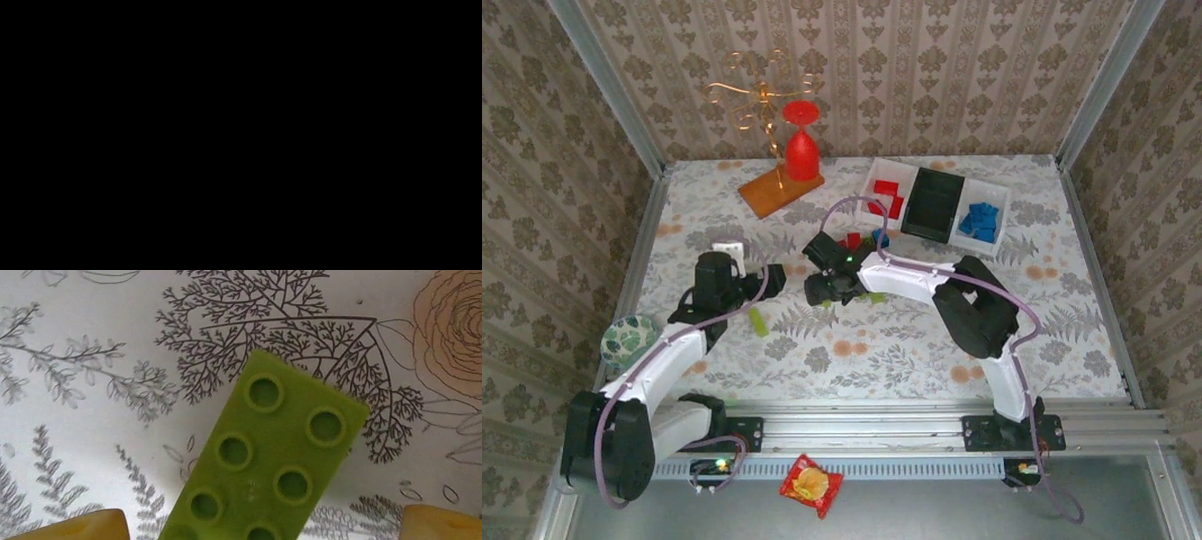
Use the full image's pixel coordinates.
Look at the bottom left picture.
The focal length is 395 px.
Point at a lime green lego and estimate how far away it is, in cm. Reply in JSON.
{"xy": [262, 483], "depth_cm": 9.7}
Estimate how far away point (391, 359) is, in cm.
10.8
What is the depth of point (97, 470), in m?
0.127
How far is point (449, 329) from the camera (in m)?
0.104
